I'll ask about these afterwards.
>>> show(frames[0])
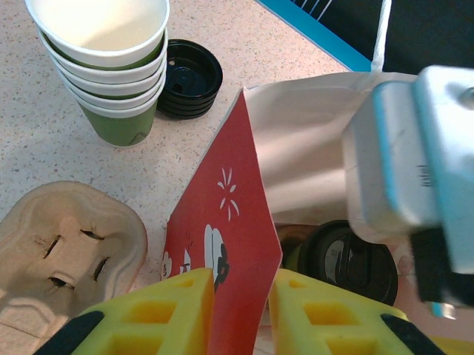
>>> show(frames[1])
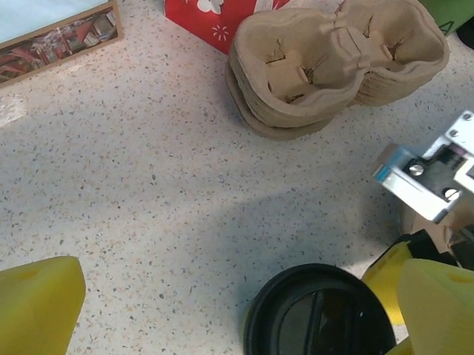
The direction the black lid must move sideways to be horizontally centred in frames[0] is left.
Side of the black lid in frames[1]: right.
